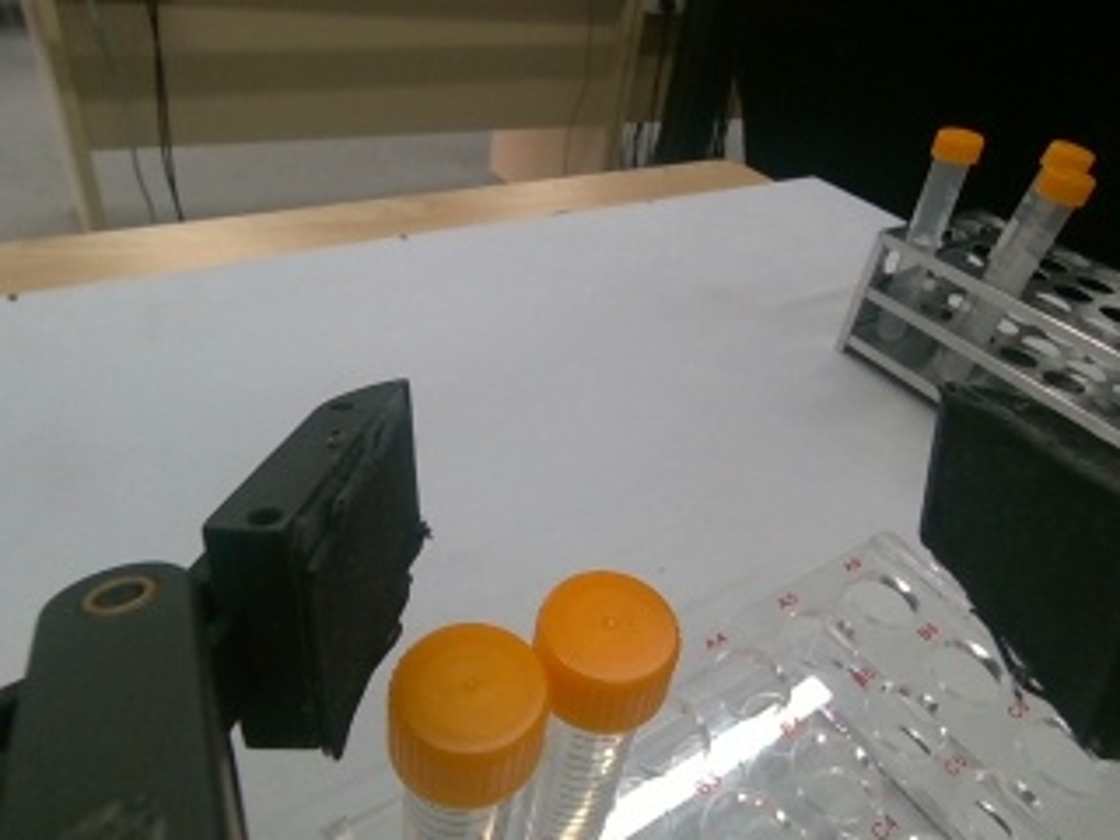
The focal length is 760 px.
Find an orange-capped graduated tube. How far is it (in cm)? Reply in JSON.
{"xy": [957, 145], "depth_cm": 35.5}
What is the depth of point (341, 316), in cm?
38.5
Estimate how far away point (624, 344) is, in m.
0.407
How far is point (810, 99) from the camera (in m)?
1.431
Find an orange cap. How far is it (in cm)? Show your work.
Location: (467, 687)
Endpoints: (390, 715), (544, 715)
Size in pixels = 544 − 390 = 154 px
Real size ≈ 1.9 cm
Depth = focal length × real size / size in pixels = 760 × 1.9 / 154 = 9.4 cm
